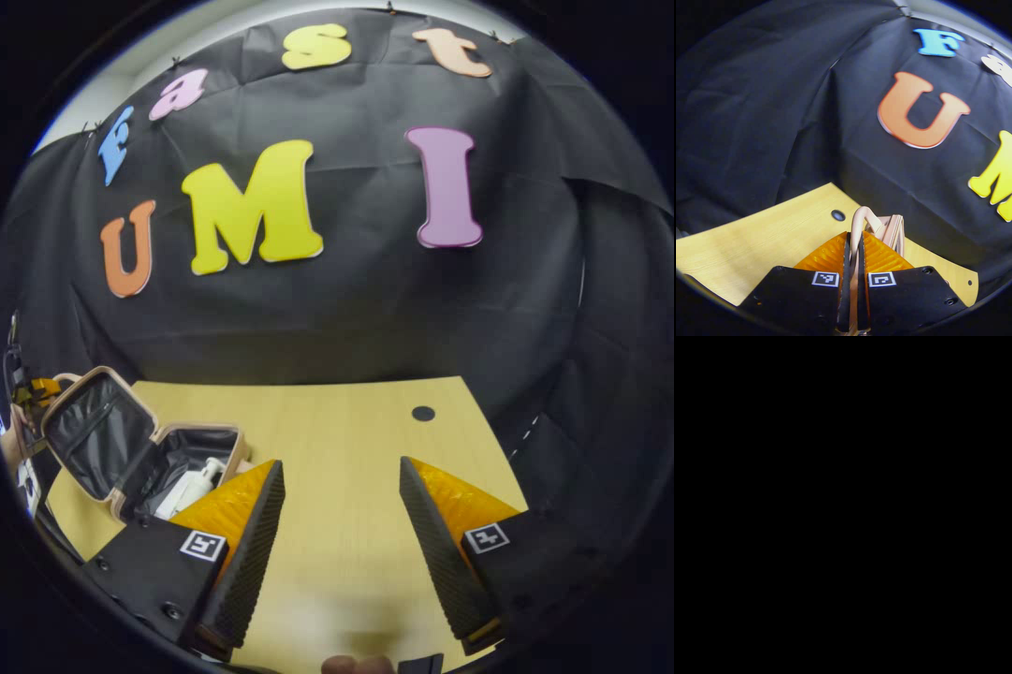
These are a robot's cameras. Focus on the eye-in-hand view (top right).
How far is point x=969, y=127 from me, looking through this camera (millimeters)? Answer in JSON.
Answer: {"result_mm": 339}
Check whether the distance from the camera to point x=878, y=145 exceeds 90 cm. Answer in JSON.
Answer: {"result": false}
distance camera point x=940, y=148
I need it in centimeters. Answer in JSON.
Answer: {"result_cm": 39.9}
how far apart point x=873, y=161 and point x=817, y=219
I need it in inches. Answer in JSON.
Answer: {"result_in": 11.2}
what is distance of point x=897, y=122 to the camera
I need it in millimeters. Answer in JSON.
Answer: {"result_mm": 448}
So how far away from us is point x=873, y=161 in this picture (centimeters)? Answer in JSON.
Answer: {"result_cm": 50.3}
